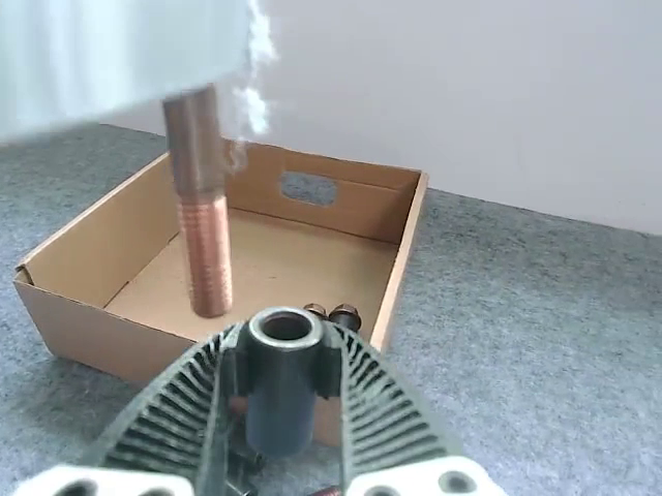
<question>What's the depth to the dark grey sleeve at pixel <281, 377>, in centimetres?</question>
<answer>The dark grey sleeve at pixel <281, 377> sits about 10.7 cm away.</answer>
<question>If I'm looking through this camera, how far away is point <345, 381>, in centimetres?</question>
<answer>9.9 cm, roughly.</answer>
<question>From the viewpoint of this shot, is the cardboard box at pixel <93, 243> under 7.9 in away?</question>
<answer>No</answer>
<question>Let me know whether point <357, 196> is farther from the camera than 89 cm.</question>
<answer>No</answer>
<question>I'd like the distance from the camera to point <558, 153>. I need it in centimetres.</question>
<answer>Somewhere near 39.3 cm.</answer>
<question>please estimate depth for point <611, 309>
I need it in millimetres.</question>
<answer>I'd estimate 326 mm.</answer>
